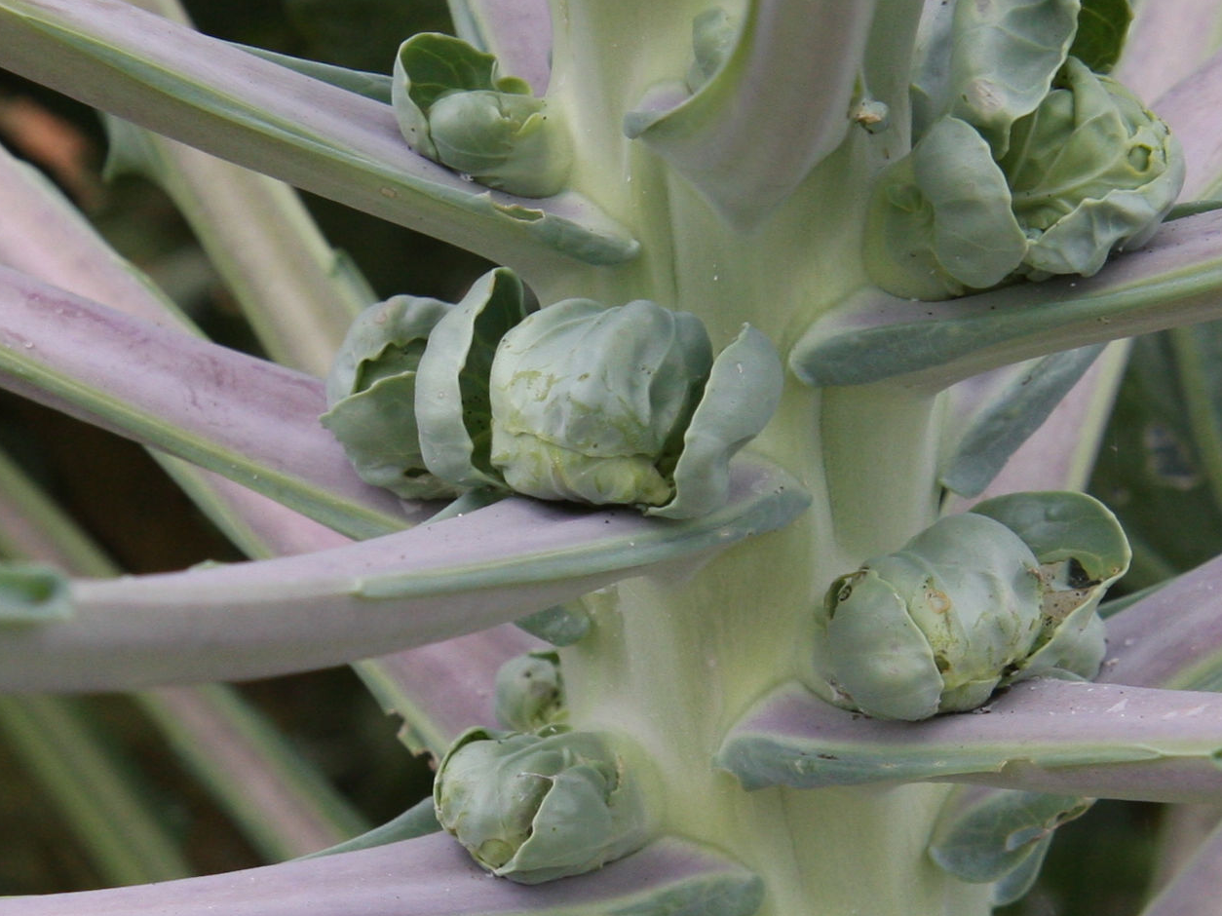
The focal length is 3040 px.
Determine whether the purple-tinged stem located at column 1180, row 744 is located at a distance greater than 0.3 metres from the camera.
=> Yes
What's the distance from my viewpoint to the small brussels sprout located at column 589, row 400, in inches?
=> 14.7 inches
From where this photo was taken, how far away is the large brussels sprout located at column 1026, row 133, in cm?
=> 39.1 centimetres
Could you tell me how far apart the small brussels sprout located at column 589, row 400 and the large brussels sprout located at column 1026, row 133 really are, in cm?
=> 6.7 centimetres
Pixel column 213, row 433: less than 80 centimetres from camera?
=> Yes
